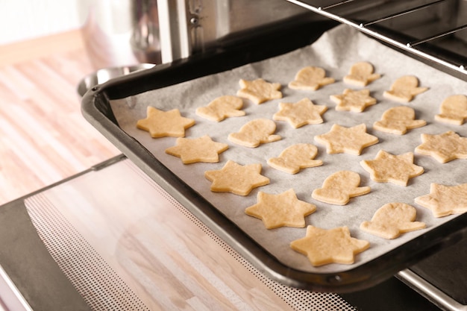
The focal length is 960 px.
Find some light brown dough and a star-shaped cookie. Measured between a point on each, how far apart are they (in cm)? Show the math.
Light brown dough: at (392, 221), depth ~ 78.6 cm
Star-shaped cookie: at (329, 245), depth ~ 76.1 cm
Offset across the image ~ 5.7 cm
Depth offset = 78.6 - 76.1 = 2.5 cm
Distance = sqrt(offset across the image**2 + depth offset**2) = sqrt(5.7**2 + 2.5**2) = 6.2 cm
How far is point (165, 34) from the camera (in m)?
0.96
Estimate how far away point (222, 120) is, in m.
0.95
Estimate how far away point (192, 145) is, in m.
0.91
